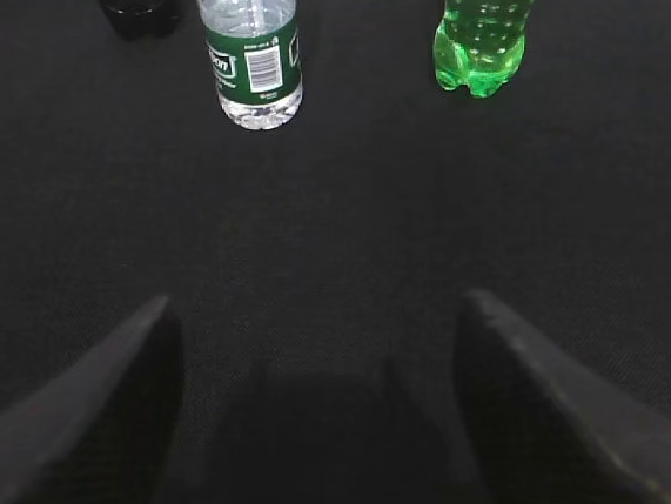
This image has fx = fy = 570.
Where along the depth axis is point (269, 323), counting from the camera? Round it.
Roughly 29 cm
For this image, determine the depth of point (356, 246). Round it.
Roughly 32 cm
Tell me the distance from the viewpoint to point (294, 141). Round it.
Roughly 36 cm
